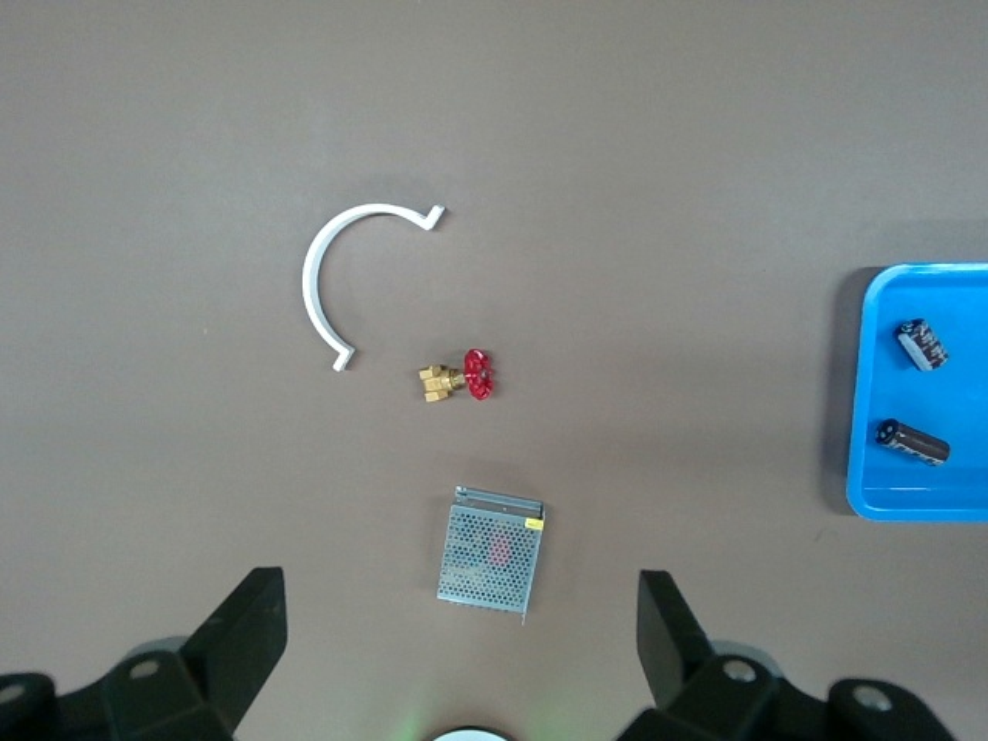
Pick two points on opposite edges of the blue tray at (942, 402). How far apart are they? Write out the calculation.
Real size ≈ 26.3 cm
Opposite edges: (917, 264), (917, 521)
Size in the image = 521 - 264 = 257 px
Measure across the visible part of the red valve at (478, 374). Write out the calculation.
Real size ≈ 4.8 cm
Opposite edges: (478, 351), (478, 399)
Size in the image = 399 - 351 = 48 px
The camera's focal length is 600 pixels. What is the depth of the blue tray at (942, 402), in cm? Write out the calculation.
Distance from the camera = focal length * real size / size in the image = 600 * 26.3 / 257 = 61.4 cm
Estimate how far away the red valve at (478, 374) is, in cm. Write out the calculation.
Distance from the camera = focal length * real size / size in the image = 600 * 4.8 / 48 = 60.0 cm
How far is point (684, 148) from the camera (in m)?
0.592
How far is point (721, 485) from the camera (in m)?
0.649
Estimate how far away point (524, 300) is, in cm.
62.4
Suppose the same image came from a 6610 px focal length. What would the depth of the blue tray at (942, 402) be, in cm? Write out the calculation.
Distance from the camera = focal length * real size / size in the image = 6610 * 26.3 / 257 = 676.4 cm
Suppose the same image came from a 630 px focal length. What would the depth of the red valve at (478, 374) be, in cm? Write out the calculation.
Distance from the camera = focal length * real size / size in the image = 630 * 4.8 / 48 = 63.0 cm
